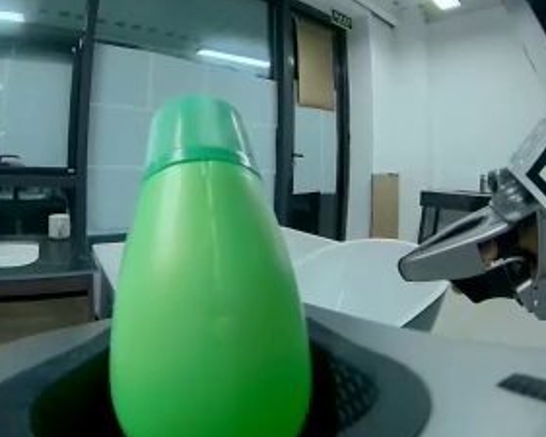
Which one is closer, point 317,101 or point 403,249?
point 403,249

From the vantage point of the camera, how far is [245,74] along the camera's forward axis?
2.091 m

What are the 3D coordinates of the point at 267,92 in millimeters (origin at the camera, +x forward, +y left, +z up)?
(2264, 18, 1022)

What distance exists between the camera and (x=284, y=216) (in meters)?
2.522

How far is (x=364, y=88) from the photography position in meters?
2.743

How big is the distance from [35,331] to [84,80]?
4.347ft

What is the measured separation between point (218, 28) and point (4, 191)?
184.1 cm

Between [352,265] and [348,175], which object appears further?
[348,175]

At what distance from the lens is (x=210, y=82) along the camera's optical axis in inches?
74.56

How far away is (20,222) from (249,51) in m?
2.044

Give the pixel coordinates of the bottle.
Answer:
(210,350)

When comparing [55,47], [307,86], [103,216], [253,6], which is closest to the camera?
[55,47]

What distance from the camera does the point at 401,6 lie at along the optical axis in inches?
108.23

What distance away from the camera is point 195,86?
1.815m

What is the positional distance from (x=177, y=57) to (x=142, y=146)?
67.6 cm

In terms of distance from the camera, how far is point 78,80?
1.253 meters

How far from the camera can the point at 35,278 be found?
63.4 cm

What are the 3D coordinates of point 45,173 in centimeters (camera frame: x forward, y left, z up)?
(123.9, 119.1, 19.8)
